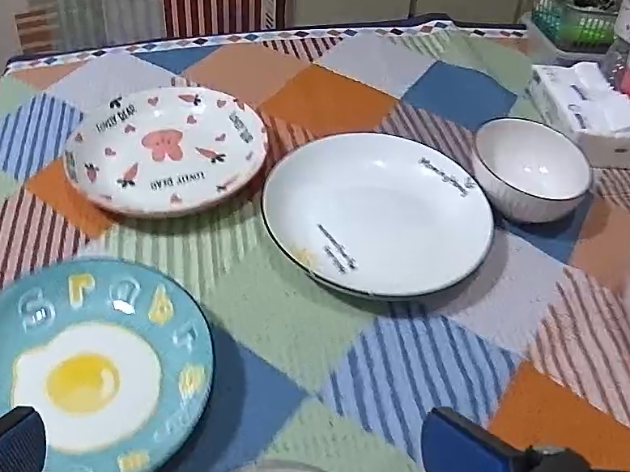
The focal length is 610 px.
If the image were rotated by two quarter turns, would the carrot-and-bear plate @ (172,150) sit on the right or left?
right
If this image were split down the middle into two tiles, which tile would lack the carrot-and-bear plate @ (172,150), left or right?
right
